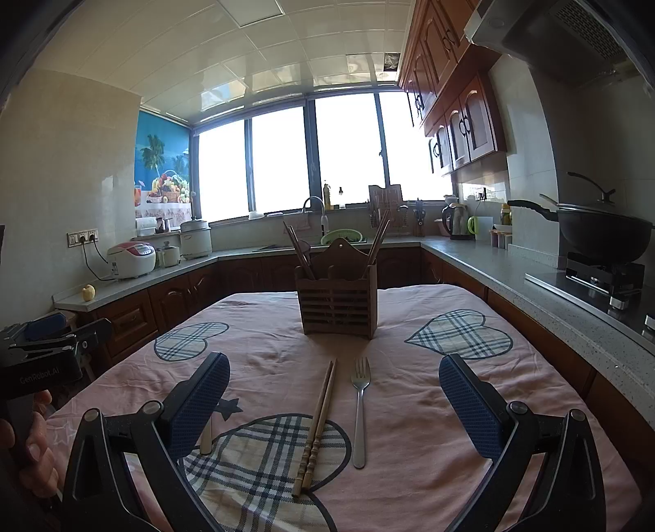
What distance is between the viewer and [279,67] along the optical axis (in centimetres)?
136.1

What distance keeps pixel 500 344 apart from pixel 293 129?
2.268 meters

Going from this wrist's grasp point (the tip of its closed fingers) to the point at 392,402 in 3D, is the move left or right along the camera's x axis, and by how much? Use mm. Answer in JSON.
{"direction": "right", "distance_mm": 68}

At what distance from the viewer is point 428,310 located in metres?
0.507

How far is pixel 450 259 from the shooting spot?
85.4cm

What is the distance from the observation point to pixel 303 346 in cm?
42.2

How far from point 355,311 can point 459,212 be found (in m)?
1.296

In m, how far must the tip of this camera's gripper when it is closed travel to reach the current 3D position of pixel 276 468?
0.155

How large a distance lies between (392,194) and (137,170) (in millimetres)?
1998

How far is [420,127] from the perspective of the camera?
1.613m

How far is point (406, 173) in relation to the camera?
1922mm

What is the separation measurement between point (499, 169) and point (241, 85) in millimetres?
2010

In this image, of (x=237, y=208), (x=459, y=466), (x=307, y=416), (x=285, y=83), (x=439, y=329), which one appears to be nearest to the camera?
(x=459, y=466)

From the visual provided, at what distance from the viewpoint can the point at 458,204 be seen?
57.86 inches

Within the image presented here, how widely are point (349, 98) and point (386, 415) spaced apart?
7.816 feet

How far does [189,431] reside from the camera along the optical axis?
67 mm

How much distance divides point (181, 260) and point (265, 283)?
2.167 ft

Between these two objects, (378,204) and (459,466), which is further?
(378,204)

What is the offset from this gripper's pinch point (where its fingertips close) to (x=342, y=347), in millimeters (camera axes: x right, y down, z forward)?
(15, 74, 277)

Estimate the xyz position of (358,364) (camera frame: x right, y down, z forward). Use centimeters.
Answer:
(3.7, 12.2, 34.8)

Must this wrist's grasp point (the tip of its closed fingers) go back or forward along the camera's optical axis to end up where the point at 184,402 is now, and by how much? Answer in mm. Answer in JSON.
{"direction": "back", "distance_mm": 60}

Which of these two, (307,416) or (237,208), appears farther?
(237,208)

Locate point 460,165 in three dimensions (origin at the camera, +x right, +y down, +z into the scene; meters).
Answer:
(0.719, -0.646, 1.177)

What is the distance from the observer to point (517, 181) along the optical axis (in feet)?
2.342

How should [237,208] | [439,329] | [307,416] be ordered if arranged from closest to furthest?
1. [307,416]
2. [439,329]
3. [237,208]

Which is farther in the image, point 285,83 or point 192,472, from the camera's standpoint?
point 285,83

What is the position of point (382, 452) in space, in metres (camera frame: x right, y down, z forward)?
(0.047, 0.161, 0.192)
